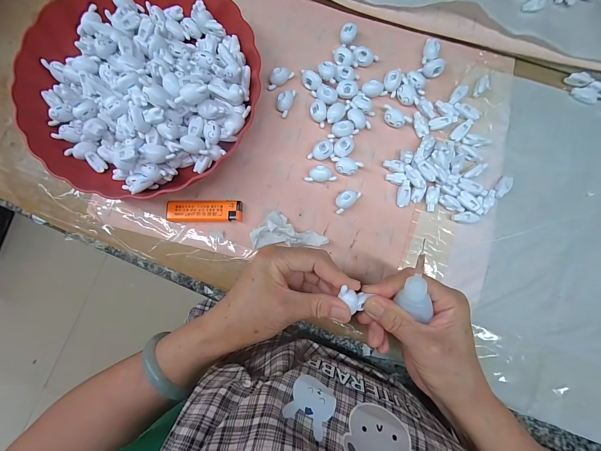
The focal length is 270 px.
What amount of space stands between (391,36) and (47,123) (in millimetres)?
401

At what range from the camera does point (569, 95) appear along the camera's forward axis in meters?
0.318

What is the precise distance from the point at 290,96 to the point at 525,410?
1.364 feet

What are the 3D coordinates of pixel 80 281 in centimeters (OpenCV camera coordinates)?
(-127.6, 32.2, 158.7)

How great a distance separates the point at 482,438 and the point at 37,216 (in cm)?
49.1

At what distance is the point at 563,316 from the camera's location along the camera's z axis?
0.291 metres

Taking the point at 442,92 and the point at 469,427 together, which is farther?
the point at 442,92

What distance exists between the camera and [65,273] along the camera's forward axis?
1.479 metres

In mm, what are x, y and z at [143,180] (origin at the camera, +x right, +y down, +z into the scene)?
(-155, -45, 272)

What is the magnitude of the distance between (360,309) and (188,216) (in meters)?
0.201

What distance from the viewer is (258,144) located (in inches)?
12.62

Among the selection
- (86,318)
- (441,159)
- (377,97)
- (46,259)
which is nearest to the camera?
(441,159)

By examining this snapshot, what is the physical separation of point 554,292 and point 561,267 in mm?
28

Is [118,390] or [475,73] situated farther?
[475,73]

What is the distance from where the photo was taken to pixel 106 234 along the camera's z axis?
308 mm

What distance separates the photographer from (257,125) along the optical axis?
0.325 meters

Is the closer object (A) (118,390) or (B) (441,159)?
(A) (118,390)

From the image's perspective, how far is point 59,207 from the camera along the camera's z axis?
309mm

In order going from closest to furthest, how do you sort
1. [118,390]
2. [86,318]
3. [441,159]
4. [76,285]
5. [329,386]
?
[329,386], [118,390], [441,159], [86,318], [76,285]

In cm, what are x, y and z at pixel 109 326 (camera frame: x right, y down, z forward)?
(-73.9, 38.9, 105.8)

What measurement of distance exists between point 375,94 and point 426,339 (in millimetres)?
260

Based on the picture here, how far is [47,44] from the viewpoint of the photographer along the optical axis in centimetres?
29.8

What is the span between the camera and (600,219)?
302mm
